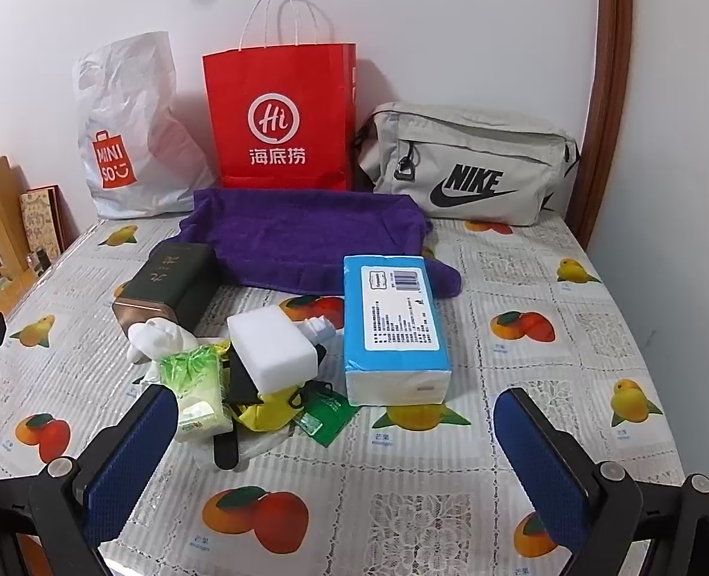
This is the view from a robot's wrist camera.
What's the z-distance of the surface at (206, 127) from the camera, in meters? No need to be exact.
Approximately 0.66 meters.
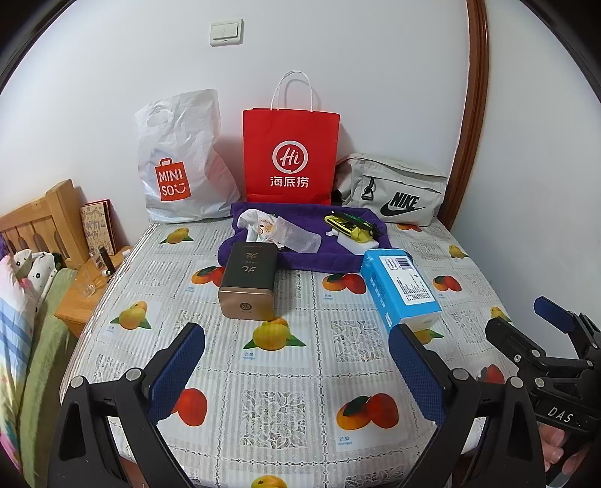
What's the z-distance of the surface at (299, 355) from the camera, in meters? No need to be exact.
Approximately 0.31 meters.
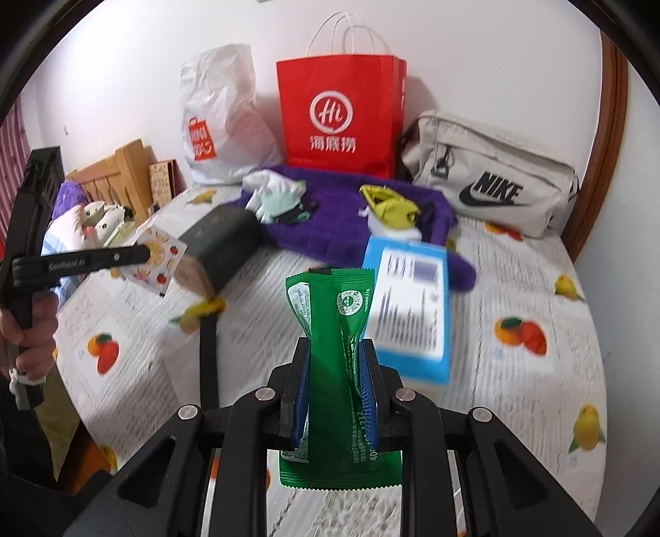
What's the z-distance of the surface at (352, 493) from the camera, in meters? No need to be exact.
Approximately 0.15 meters.
